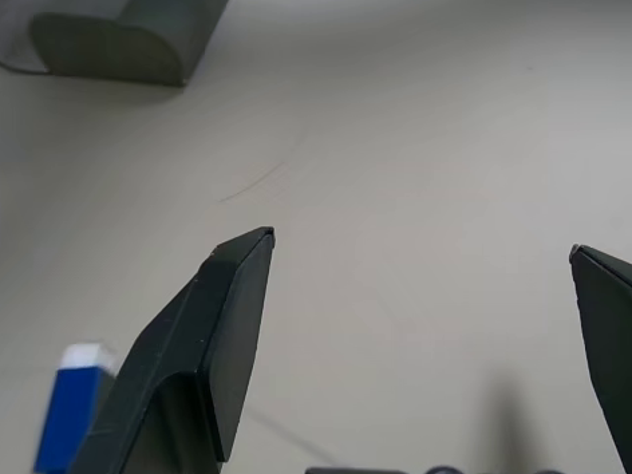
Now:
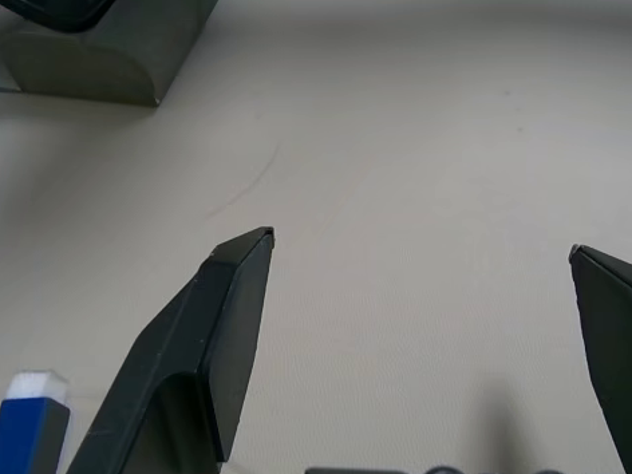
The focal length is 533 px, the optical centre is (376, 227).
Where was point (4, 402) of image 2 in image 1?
[59, 371]
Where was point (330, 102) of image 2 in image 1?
[354, 80]
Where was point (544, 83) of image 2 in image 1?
[565, 59]
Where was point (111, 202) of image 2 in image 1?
[145, 181]
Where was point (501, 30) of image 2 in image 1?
[520, 7]
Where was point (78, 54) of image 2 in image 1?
[107, 34]
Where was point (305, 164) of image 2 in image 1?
[334, 141]
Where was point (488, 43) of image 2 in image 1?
[508, 20]
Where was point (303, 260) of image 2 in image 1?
[336, 234]
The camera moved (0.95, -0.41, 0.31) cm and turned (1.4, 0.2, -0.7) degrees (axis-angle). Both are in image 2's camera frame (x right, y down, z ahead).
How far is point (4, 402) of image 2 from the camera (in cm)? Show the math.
In image 1: (59, 371)
Lens distortion: small
With the camera's turn undone = (59, 371) rotated by (-1.4, -0.2, 0.7) degrees = (52, 381)
Disparity in x = 52 - 4 = 48 px
Pixels from centre = 52 - 376 = -324 px
Depth = (focal length · move right - pixels from centre · move ahead) / disparity = (533 · 0.95 - (-324) · 0.31) / 48 = (506.35 - (-100.44)) / 48 = 606.79 / 48 = 12.6 cm
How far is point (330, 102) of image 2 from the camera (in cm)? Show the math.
In image 1: (354, 80)
Lens distortion: small
With the camera's turn undone = (354, 80) rotated by (-1.4, -0.2, 0.7) degrees = (354, 94)
Disparity in x = 354 - 330 = 24 px
Pixels from centre = 354 - 376 = -22 px
Depth = (focal length · move right - pixels from centre · move ahead) / disparity = (533 · 0.95 - (-22) · 0.31) / 24 = (506.35 - (-6.82)) / 24 = 513.17 / 24 = 21.4 cm
